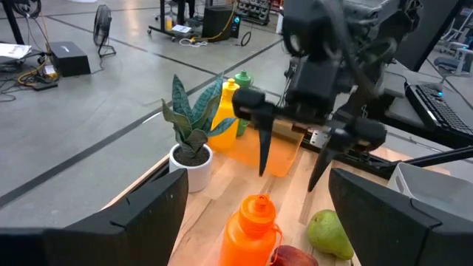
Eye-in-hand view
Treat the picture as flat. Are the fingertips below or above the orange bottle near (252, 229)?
above
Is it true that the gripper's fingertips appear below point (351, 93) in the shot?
yes
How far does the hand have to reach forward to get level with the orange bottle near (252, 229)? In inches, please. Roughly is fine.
6
